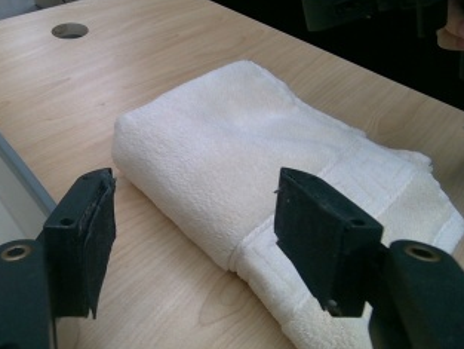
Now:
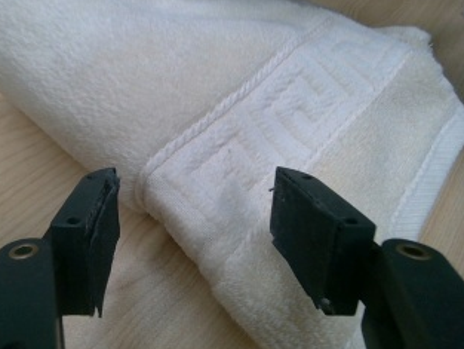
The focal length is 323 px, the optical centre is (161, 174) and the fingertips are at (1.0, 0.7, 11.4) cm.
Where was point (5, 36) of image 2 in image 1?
[143, 144]
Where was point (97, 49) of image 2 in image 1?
[208, 162]
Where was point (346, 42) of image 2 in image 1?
[369, 161]
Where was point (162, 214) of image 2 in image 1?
[250, 273]
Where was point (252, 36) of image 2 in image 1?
[306, 156]
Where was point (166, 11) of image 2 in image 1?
[249, 135]
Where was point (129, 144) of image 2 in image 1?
[232, 227]
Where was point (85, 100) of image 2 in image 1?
[201, 194]
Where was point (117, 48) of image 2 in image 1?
[222, 162]
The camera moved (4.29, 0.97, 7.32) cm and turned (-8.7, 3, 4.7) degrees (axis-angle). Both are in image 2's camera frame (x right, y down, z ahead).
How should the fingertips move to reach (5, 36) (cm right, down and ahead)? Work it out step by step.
Match in image 1: (143, 144)
Lens distortion: small
With the camera's turn undone = (143, 144) rotated by (8.7, -3, -4.7) degrees = (121, 96)
Parallax in x = 121 - 5 = 116 px
Pixels from centre = 121 - 161 = -40 px
Depth = (focal length * move right - pixels from centre * move ahead) / parallax = (323 * 4.29 - (-40) * 7.32) / 116 = (1385.67 - (-292.8)) / 116 = 1678.47 / 116 = 14.5 cm
Right of the camera = (x - centre x) * depth / focal length = (5 - 161) * 14.5 / 323 = -7.0 cm
Down from the camera = (y - centre y) * depth / focal length = (36 - 174) * 14.5 / 323 = -6.2 cm
From the fingertips = (right, down, depth) - fingertips = (-7.0, -6.2, 14.5) - (1.0, 0.7, 11.4) = (-8.0, -6.9, 3.1) cm
If I closed now, would that point be between the fingertips? no
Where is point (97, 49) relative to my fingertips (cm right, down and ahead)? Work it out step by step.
Match in image 1: (208, 162)
Lens distortion: small
With the camera's turn undone = (208, 162) rotated by (8.7, -3, -4.7) degrees = (188, 109)
Parallax in x = 188 - 97 = 91 px
Pixels from centre = 188 - 161 = 27 px
Depth = (focal length * move right - pixels from centre * move ahead) / parallax = (323 * 4.29 - 27 * 7.32) / 91 = (1385.67 - 197.64) / 91 = 1188.03 / 91 = 13.1 cm
Right of the camera = (x - centre x) * depth / focal length = (97 - 161) * 13.1 / 323 = -2.6 cm
Down from the camera = (y - centre y) * depth / focal length = (49 - 174) * 13.1 / 323 = -5.1 cm
From the fingertips = (right, down, depth) - fingertips = (-2.6, -5.1, 13.1) - (1.0, 0.7, 11.4) = (-3.6, -5.8, 1.7) cm
If I closed now, would that point be between the fingertips? no
